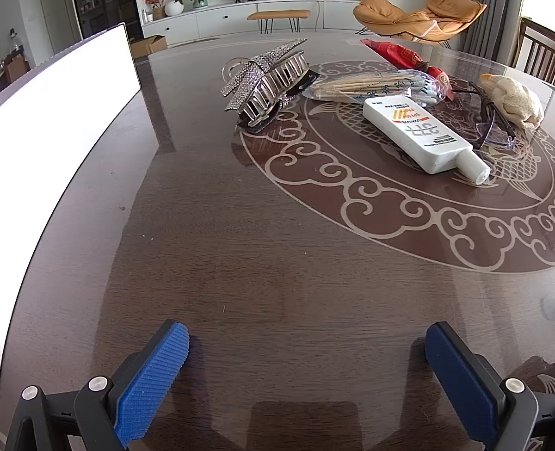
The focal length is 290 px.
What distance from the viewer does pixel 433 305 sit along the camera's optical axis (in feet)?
0.35

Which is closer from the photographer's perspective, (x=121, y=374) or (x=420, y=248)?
(x=121, y=374)

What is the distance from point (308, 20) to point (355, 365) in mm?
2836

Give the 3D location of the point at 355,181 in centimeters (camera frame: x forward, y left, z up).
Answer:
(16.1, -4.5, 2.6)

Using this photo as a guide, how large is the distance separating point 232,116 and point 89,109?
0.490 ft

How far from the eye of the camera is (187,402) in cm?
9.3

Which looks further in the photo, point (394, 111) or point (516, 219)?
point (394, 111)

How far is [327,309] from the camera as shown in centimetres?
11.3

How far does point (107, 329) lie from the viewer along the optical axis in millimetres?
115

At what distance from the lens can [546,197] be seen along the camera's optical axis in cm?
14.4

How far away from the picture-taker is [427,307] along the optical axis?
107mm

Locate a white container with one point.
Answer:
[34,130]

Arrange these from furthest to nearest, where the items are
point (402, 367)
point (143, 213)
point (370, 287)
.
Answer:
point (143, 213) > point (370, 287) > point (402, 367)

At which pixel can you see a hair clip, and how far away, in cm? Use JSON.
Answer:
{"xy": [265, 81], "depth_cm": 19.0}

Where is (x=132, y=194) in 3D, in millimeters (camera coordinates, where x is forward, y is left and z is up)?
(177, 100, 22)

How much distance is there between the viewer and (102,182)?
0.19 m

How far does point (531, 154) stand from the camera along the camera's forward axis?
0.586 ft

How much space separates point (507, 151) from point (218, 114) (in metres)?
0.26

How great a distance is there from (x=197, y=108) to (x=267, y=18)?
221.7cm
